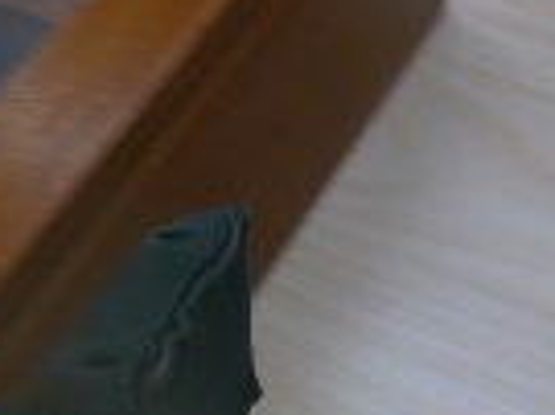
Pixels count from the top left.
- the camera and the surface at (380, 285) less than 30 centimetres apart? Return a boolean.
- true
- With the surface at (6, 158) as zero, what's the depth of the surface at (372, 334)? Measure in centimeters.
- about 3.7 centimetres
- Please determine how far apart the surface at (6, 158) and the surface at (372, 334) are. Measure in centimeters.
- about 7.9 centimetres
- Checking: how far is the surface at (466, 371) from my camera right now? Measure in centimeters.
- about 17.3 centimetres
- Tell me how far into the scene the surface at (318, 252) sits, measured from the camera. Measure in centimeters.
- about 19.6 centimetres
